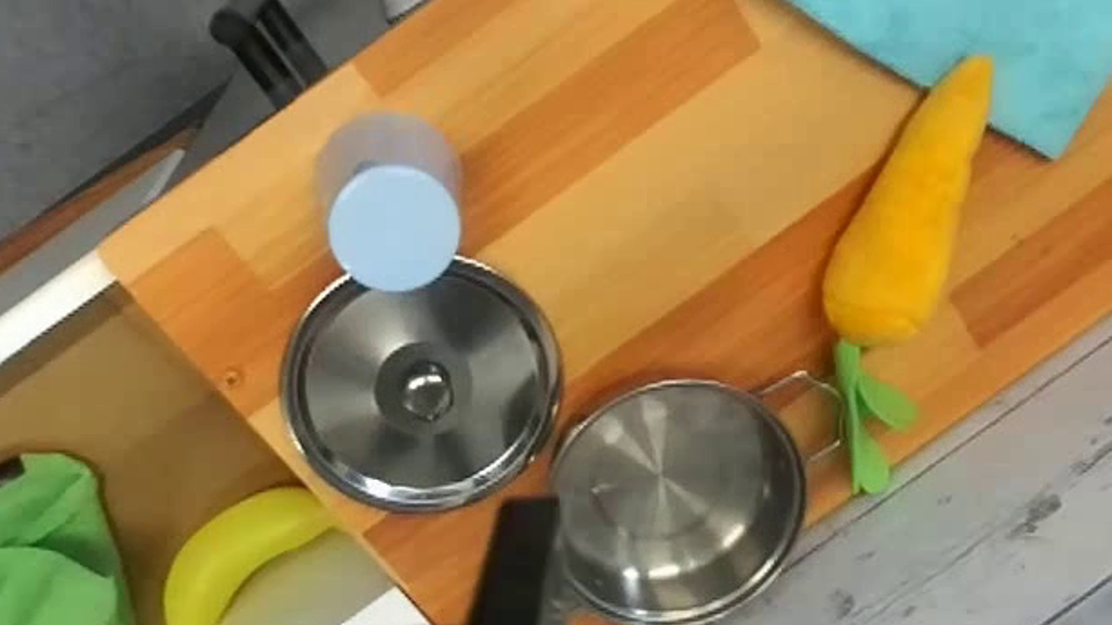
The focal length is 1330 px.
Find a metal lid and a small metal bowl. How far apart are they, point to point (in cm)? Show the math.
Metal lid: at (418, 393), depth ~ 47.2 cm
Small metal bowl: at (676, 469), depth ~ 49.8 cm
Gap across the image ~ 9.5 cm
Depth gap = 49.8 - 47.2 = 2.6 cm
Distance = sqrt(gap across the image**2 + depth gap**2) = sqrt(9.5**2 + 2.6**2) = 9.8 cm
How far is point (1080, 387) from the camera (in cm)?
50.1
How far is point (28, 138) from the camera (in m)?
0.96
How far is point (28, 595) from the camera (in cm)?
52.7
